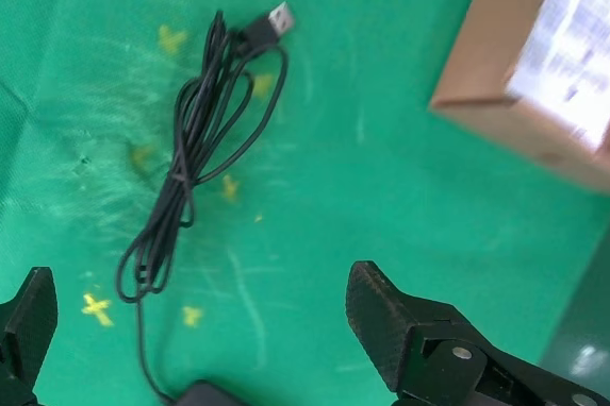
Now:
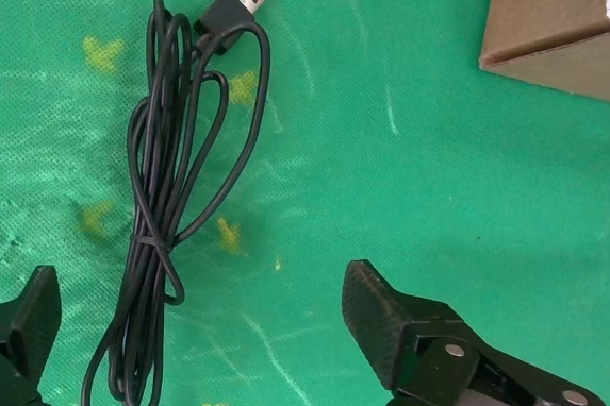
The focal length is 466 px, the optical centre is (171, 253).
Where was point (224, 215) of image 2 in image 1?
[229, 173]
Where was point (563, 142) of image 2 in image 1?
[477, 174]
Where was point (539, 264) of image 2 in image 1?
[442, 258]
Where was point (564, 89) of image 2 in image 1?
[485, 135]
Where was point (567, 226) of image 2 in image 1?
[468, 236]
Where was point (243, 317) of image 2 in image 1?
[227, 249]
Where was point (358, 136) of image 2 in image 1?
[334, 137]
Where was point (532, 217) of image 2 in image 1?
[445, 223]
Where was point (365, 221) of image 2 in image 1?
[327, 200]
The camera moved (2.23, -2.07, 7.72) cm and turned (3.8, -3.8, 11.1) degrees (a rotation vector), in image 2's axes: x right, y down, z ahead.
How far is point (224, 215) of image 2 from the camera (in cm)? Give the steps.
Same point in image 1: (229, 173)
Lens distortion: small
Without the rotation = (229, 173) rotated by (-3.8, 3.8, -11.1) degrees = (246, 191)
Parallax in y = 191 - 215 = -24 px
Pixels from centre = 191 - 253 = -62 px
Depth = (focal length * move down - pixels from centre * move ahead) / parallax = (466 * (-2.07) - (-62) * 7.72) / (-24) = (-964.62 - (-478.64)) / (-24) = -485.98 / (-24) = 20.2 cm
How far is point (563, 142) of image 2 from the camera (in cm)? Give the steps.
Same point in image 1: (477, 174)
Lens distortion: small
Without the rotation = (477, 174) rotated by (-3.8, 3.8, -11.1) degrees = (499, 140)
Parallax in x = 499 - 563 = -64 px
Pixels from centre = 499 - 171 = 328 px
Depth = (focal length * move right - pixels from centre * move ahead) / parallax = (466 * 2.23 - 328 * 7.72) / (-64) = (1039.18 - 2532.16) / (-64) = -1492.98 / (-64) = 23.3 cm
